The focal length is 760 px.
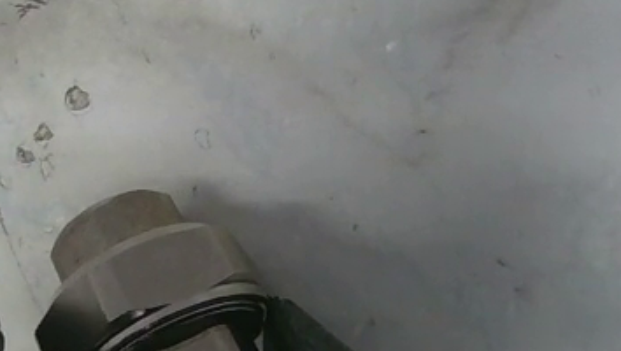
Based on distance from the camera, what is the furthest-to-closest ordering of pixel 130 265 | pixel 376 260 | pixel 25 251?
1. pixel 25 251
2. pixel 376 260
3. pixel 130 265

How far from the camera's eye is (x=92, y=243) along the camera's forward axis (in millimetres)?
134

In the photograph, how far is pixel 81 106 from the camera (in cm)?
15.2

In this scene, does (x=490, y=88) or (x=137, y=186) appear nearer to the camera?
(x=490, y=88)

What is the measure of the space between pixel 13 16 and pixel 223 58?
4.7cm

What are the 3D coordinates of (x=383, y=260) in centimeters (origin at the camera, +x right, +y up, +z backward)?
(1.3, -1.6, -14.4)

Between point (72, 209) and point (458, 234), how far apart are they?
79 mm

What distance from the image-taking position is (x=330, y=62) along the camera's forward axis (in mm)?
138

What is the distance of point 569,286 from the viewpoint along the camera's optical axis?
0.451 feet

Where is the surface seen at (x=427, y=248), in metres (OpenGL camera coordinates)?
(0.020, -0.013, -0.142)

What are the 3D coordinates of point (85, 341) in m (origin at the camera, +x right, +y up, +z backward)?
(-0.037, -0.027, -0.119)

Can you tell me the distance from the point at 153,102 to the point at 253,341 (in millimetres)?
50

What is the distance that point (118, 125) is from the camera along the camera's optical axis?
0.15 meters

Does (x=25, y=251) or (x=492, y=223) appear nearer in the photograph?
(x=492, y=223)

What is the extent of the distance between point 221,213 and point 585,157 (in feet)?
0.21

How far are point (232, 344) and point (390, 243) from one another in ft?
0.12

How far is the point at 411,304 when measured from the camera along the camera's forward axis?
0.14m

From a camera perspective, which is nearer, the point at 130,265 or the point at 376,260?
the point at 130,265

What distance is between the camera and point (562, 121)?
0.430 feet

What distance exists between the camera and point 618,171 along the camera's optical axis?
131 mm

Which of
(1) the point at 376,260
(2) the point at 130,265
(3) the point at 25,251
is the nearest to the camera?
(2) the point at 130,265

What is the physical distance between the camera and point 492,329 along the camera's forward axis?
0.467 ft
